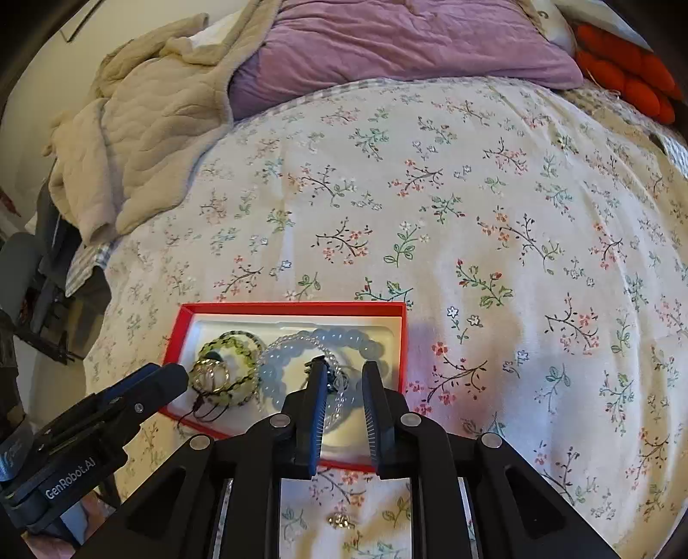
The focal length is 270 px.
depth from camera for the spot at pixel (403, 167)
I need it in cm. 25.7
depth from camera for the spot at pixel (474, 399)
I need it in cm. 15.3
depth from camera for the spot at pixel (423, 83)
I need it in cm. 30.4
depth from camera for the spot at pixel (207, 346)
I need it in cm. 18.3
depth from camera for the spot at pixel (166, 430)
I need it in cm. 20.2
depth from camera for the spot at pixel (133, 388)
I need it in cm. 9.7
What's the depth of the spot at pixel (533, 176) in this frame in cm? 20.9
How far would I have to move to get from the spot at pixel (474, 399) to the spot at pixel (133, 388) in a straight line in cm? 20.2
